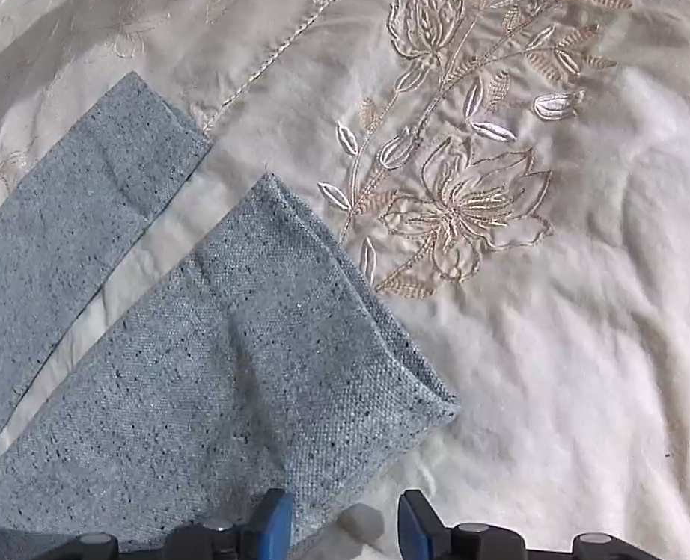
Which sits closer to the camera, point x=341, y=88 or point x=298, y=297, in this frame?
point x=298, y=297
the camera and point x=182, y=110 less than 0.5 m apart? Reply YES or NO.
YES.
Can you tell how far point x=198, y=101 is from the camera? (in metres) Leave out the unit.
0.292
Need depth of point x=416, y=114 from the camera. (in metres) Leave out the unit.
0.222
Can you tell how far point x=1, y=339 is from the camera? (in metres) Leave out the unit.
0.291
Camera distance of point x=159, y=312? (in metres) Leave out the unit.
0.238
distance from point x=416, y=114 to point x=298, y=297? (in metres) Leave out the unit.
0.089
